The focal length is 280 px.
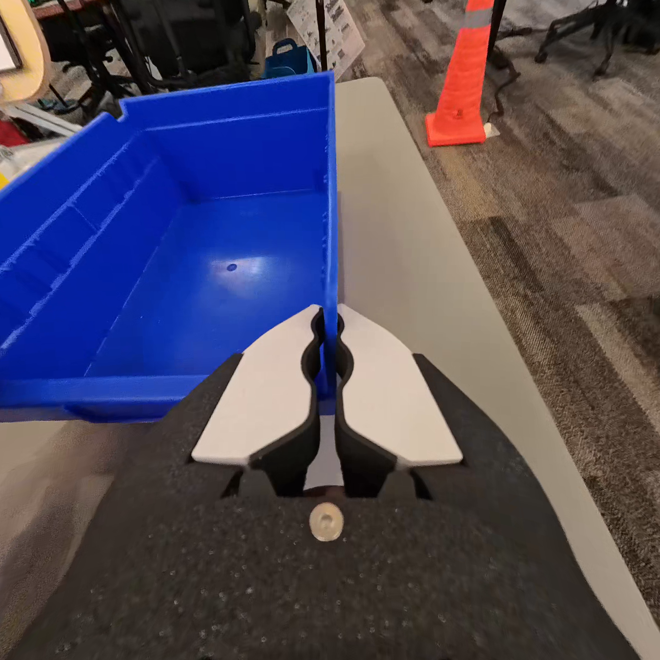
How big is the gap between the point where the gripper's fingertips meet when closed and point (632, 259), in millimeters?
1435

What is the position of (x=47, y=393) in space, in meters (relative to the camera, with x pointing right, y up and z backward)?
(-0.138, -0.031, -0.135)

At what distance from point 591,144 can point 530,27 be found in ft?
5.392

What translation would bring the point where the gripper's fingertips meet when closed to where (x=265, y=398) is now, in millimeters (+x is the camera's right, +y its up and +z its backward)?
(-17, -29, 66)

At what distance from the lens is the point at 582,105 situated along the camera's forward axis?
154.4cm

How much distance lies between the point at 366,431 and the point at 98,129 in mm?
335

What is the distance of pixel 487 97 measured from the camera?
1.716 meters

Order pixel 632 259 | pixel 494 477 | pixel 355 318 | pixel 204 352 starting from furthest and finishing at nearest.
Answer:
1. pixel 632 259
2. pixel 204 352
3. pixel 355 318
4. pixel 494 477

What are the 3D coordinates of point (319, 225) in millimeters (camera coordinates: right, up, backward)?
(-11, 107, -285)

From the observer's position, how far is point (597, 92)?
1.587 m

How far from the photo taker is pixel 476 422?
72mm

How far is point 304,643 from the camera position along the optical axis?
0.122 ft

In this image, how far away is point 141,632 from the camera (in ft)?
0.124

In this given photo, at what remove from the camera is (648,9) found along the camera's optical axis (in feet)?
5.677

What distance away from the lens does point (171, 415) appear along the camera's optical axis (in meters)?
0.072

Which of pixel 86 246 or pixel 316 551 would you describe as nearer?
pixel 316 551

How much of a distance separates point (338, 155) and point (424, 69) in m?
2.443

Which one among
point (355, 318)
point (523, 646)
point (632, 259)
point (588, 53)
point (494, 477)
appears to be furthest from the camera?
point (588, 53)

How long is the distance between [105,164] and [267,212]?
145 millimetres

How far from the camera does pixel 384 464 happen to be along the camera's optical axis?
66mm

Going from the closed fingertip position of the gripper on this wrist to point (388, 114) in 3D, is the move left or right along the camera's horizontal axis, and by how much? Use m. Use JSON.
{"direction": "right", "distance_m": 0.086}

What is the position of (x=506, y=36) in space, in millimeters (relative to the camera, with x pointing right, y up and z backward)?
(1310, 2179, -2055)

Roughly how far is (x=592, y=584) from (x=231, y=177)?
16.83 inches

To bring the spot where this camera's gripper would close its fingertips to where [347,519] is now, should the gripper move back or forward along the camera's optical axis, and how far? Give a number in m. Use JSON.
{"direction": "back", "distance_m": 0.094}

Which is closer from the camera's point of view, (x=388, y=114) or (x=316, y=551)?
(x=316, y=551)

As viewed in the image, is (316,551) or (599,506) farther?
(599,506)

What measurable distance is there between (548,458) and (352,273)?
0.639ft
